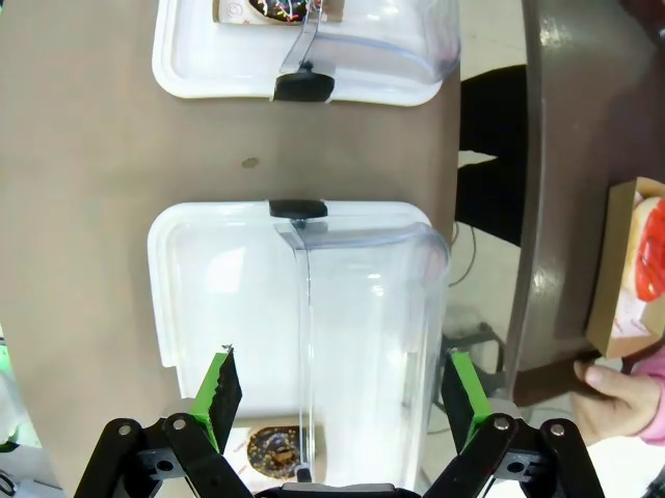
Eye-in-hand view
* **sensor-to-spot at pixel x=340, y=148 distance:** 0.40 m
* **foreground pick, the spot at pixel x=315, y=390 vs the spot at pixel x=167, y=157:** the spot at pixel x=167, y=157
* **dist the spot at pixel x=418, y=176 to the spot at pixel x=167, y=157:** 0.28 m
